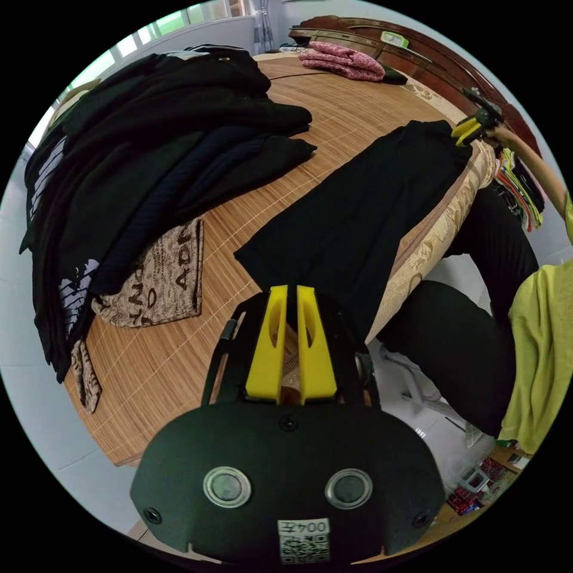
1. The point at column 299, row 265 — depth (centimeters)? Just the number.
20.4
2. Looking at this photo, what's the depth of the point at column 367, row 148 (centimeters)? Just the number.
23.9
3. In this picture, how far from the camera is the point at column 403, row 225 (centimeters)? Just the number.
21.2
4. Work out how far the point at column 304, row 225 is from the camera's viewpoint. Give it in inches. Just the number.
8.4
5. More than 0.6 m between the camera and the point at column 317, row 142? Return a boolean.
False
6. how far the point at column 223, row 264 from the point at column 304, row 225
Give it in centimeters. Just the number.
12.0
